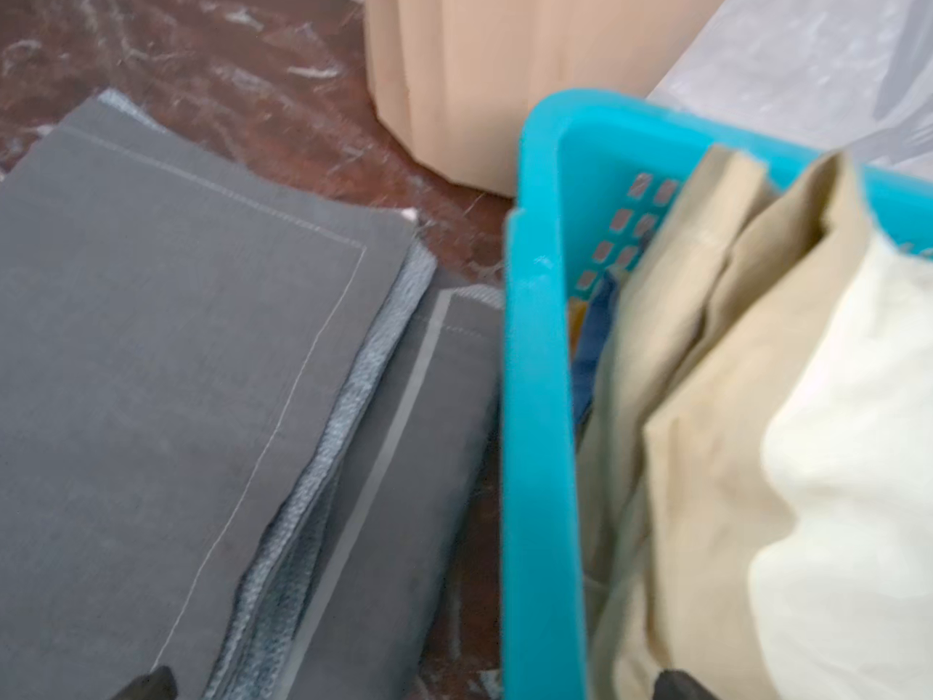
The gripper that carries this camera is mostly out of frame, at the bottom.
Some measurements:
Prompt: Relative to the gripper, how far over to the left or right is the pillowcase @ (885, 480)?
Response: 16.0cm to the right.

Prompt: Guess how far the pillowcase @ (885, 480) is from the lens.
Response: That's 16.3cm.

